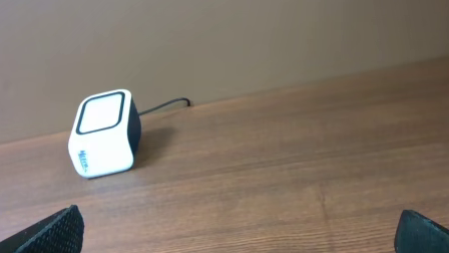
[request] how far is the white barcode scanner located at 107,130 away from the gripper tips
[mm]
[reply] 417 mm
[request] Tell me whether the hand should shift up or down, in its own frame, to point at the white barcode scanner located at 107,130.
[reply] down
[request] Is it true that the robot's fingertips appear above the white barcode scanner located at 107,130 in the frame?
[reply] no
